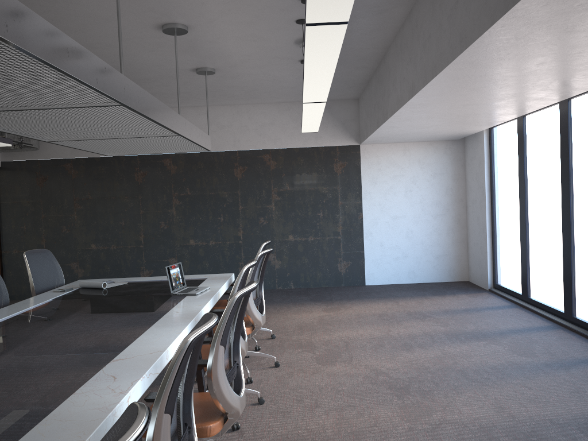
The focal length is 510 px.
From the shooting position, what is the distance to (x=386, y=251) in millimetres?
9209

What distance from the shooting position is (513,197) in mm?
7339

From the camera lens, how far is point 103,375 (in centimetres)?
262

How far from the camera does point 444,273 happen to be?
9.22 metres

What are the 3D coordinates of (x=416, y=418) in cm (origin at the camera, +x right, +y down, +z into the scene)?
(88, 143, 366)

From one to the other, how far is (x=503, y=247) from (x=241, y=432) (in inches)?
222

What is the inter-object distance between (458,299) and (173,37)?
540cm

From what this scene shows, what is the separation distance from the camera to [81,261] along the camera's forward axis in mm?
9273

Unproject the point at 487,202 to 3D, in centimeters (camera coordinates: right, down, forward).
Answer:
(311, -28, 818)

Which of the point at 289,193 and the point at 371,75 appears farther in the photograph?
the point at 289,193

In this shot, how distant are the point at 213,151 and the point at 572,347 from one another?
6375mm

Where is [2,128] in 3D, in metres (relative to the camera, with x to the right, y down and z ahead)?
(-2.43, -0.77, 4.24)

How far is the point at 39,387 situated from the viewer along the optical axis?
2.50 m

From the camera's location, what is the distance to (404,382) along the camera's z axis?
4.39 metres

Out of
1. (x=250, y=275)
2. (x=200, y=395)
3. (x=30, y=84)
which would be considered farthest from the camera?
(x=250, y=275)

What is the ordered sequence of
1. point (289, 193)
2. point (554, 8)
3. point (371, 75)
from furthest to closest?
point (289, 193)
point (371, 75)
point (554, 8)

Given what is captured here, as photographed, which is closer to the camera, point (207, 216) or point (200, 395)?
point (200, 395)

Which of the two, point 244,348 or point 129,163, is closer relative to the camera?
point 244,348

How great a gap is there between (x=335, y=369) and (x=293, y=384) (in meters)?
0.52

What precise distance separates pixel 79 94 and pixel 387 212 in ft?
22.3

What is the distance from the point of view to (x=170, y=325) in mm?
3659

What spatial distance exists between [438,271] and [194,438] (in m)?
7.69

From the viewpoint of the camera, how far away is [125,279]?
20.0 ft
